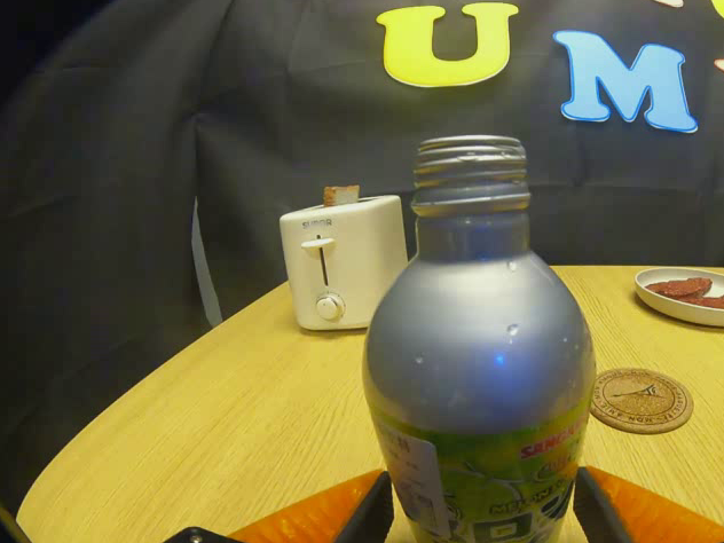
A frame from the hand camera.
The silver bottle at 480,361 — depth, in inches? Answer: 2.9 inches
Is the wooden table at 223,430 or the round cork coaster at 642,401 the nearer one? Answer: The round cork coaster
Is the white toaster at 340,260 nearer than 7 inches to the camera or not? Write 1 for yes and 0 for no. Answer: 0
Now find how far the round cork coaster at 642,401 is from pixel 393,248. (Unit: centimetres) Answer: 35.2 centimetres
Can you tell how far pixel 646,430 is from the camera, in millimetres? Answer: 166 millimetres
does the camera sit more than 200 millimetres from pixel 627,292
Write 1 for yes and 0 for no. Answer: 1
